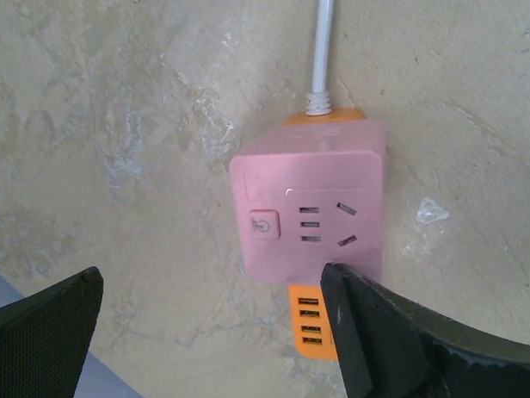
**Question:** What advance is still needed to bring the fingertips level with the pink socket cube at (x=307, y=174)? (in mm) A rough figure will do.
**Answer:** 21

**Question:** How far across, left or right, is the pink socket cube at (x=307, y=174) from the jaws? (in mm) A rough figure will do. Positive means right.
**Answer:** 34

